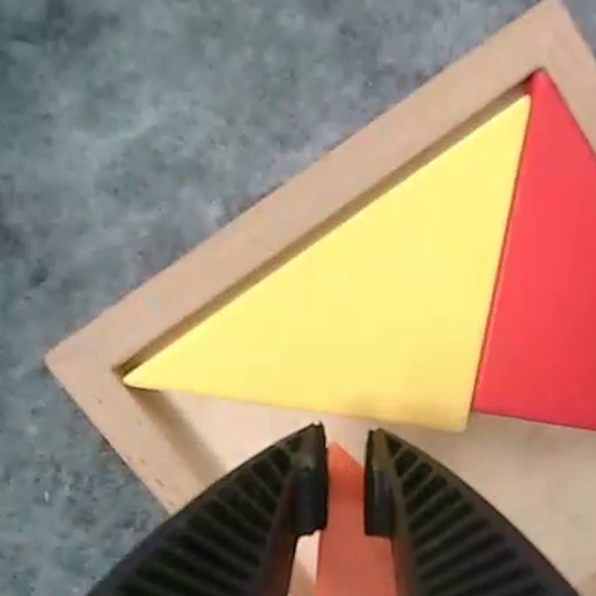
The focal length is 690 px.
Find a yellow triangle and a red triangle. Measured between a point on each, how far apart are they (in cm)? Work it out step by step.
Yellow triangle: at (368, 324), depth ~ 13.8 cm
Red triangle: at (593, 342), depth ~ 14.3 cm
Gap across the image ~ 4.7 cm
Depth gap = 14.3 - 13.8 = 0.5 cm
Distance = sqrt(gap across the image**2 + depth gap**2) = sqrt(4.7**2 + 0.5**2) = 4.7 cm
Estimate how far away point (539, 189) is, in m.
0.137
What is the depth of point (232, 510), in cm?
9.9
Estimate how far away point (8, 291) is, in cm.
13.5
